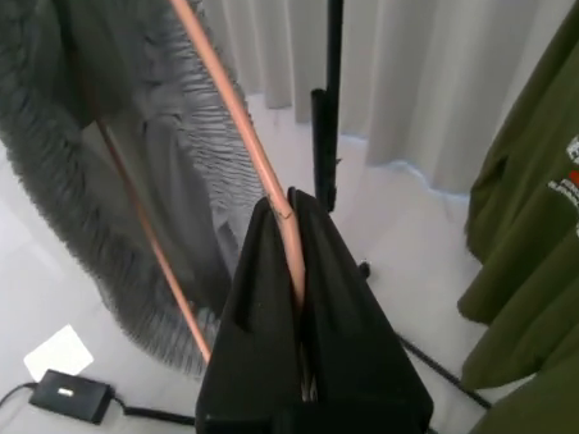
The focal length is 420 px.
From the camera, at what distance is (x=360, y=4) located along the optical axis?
1230 millimetres

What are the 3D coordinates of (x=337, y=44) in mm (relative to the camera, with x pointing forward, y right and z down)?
(591, 67, -247)

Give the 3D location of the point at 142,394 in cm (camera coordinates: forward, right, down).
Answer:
(109.3, -40.0, 48.6)

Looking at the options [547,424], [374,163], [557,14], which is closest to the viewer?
[547,424]

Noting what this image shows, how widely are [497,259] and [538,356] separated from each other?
14.9 centimetres

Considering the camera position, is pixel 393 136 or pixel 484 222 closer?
pixel 484 222

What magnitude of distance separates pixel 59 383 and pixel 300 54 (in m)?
1.323

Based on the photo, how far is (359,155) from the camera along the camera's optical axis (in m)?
1.637

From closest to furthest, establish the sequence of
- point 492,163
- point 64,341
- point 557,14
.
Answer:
point 492,163, point 557,14, point 64,341

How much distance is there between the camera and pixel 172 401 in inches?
42.67

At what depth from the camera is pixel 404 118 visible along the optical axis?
4.661ft

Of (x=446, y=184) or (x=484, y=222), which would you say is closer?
(x=484, y=222)

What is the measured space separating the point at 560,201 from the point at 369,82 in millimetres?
1029

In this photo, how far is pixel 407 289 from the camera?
126.1 cm

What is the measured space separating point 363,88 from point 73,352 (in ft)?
4.165

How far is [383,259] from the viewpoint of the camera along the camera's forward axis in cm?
133.4

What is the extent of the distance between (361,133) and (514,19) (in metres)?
0.689

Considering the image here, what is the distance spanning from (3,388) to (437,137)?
151.9cm

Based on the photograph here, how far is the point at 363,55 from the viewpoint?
1.360 metres

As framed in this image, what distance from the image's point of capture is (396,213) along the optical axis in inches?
56.98

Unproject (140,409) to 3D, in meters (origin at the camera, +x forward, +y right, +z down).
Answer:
(1.069, -0.399, 0.514)

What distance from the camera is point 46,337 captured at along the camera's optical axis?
1191mm

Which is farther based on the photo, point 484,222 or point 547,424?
point 484,222
